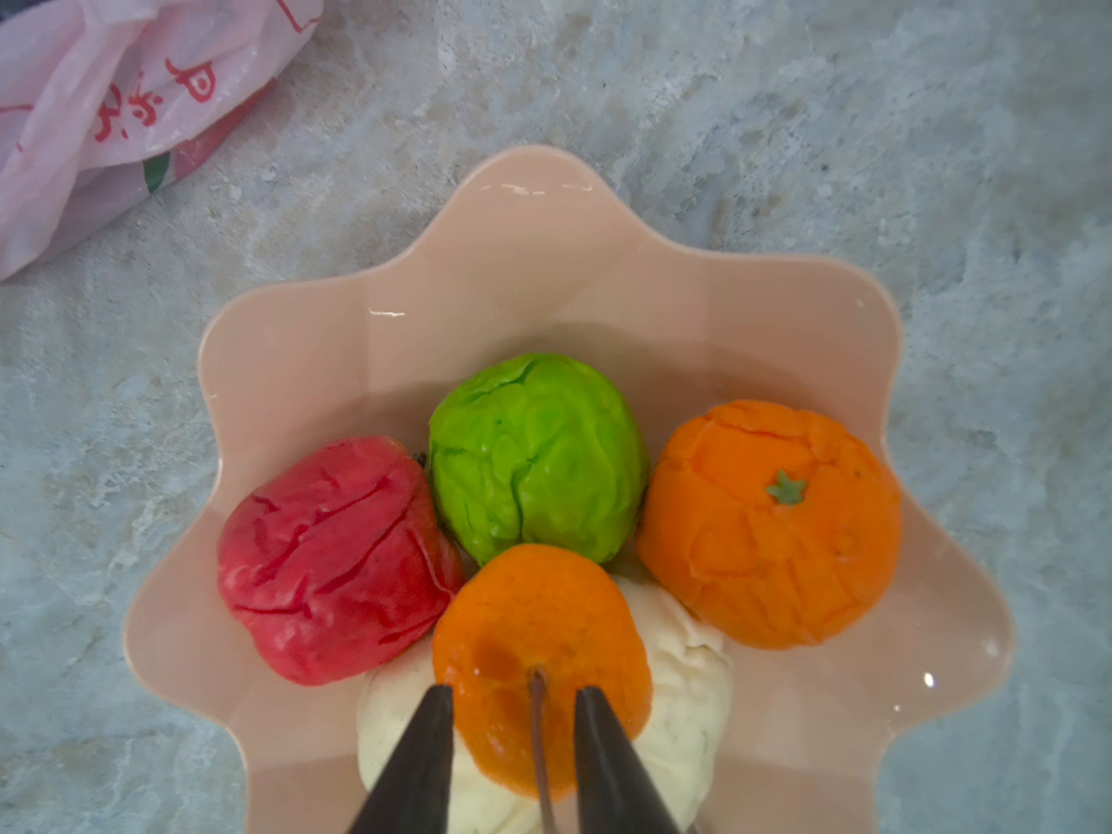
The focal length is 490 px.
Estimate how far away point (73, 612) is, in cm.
22.6
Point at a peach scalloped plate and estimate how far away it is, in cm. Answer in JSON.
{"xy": [532, 226], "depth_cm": 14.3}
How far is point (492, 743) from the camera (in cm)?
9.3
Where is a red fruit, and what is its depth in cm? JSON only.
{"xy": [338, 558], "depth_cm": 13.6}
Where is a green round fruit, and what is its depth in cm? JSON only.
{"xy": [538, 458], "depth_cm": 13.1}
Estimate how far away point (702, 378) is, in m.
0.170
